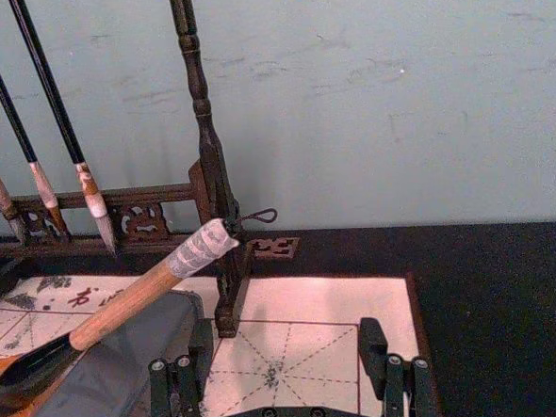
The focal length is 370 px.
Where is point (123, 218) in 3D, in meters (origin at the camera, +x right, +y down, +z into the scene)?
(-0.130, 0.009, 0.309)

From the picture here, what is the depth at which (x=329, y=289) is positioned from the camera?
1.025ft

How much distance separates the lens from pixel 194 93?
9.66 inches

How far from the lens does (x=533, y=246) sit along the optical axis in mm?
328

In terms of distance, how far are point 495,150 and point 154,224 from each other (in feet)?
1.015

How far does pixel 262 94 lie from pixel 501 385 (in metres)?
0.292

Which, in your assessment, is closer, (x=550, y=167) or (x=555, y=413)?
(x=555, y=413)

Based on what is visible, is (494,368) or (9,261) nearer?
(494,368)

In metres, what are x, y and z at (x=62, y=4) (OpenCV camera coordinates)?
(-0.202, -0.192, 0.342)

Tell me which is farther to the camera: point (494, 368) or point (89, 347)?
point (494, 368)

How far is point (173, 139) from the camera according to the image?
392 mm

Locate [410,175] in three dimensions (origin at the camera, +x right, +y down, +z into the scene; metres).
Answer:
(0.129, -0.032, 0.366)

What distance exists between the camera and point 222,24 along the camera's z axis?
0.329 m

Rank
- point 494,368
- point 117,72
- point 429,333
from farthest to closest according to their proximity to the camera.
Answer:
point 117,72 → point 429,333 → point 494,368

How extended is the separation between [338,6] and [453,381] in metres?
0.291

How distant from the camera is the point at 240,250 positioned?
32.8 centimetres

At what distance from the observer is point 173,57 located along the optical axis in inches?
13.81

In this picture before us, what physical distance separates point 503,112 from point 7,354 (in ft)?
1.531

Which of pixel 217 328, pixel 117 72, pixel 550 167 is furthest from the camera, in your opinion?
pixel 117 72

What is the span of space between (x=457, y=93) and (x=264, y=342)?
0.865ft

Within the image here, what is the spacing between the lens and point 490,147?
0.341 metres

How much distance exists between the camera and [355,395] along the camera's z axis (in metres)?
0.225

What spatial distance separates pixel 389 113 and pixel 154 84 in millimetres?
230
